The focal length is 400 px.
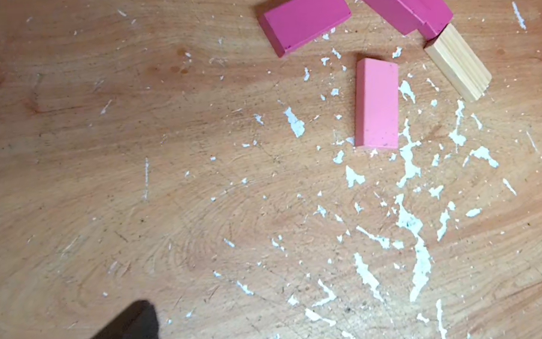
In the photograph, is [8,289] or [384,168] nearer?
[8,289]

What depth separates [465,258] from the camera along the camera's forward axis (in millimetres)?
306

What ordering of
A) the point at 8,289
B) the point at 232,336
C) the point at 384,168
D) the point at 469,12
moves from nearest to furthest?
the point at 8,289 → the point at 232,336 → the point at 384,168 → the point at 469,12

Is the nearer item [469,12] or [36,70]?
[36,70]

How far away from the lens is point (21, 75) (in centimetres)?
23.7

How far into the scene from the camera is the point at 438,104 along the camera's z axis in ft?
1.00

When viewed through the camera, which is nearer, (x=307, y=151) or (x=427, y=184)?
(x=307, y=151)

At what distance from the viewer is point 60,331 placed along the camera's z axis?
0.24 meters

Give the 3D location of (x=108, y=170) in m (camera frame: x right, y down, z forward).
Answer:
(-0.084, -0.002, 0.246)

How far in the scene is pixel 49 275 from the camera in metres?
0.24

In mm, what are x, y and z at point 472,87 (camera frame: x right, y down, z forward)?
(166, -62, 300)

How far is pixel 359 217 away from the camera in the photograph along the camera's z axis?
28.3 centimetres

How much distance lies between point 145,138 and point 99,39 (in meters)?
0.06

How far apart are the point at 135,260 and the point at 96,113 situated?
7.8 centimetres

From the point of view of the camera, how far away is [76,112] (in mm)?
242

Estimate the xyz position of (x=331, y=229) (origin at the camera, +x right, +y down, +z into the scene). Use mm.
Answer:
(43, 36, 278)

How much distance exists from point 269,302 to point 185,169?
91 millimetres

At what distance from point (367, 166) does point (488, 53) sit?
16.1cm

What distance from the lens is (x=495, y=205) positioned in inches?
12.43

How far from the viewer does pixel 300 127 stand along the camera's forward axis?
0.27 meters

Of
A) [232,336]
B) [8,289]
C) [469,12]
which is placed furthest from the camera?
[469,12]

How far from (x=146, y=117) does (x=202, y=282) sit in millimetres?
94

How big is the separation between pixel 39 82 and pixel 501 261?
337 mm
